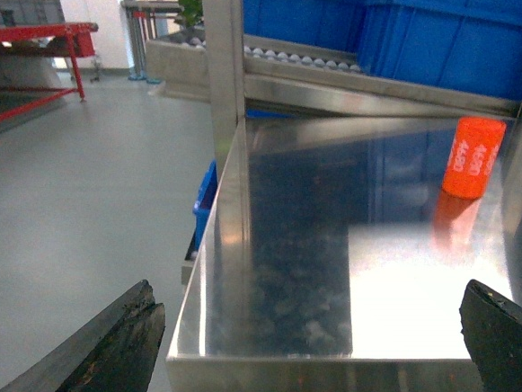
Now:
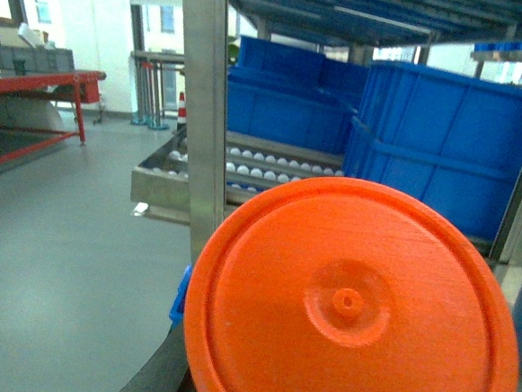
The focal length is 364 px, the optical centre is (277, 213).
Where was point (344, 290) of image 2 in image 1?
out of view
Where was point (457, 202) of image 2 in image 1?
[484, 61]
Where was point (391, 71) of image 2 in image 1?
out of view
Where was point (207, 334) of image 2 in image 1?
moved
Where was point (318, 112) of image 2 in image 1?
[328, 5]
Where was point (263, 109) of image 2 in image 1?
[271, 5]
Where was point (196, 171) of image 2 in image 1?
[213, 30]
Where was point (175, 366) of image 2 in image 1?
on the gripper
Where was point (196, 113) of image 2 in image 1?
out of view
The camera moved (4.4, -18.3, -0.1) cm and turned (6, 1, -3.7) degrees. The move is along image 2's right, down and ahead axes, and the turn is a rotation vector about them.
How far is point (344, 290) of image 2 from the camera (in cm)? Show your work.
Match in image 1: out of view, so can't triangulate
Depth by eye ≈ 6.7 cm
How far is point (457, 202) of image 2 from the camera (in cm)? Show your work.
Match in image 1: (484, 61)
Lens distortion: small
With the camera's turn undone = (484, 61) rotated by (-6, -1, 3.7) degrees = (476, 118)
Parallax in y = 118 - 202 = -84 px
Pixels from centre = 118 - 213 = -95 px
Depth = (focal length × move down - pixels from centre × move ahead) / parallax = (364 × (-18.3) - (-95) × (-0.1)) / (-84) = (-6661.2 - 9.5) / (-84) = -6670.7 / (-84) = 79.4 cm
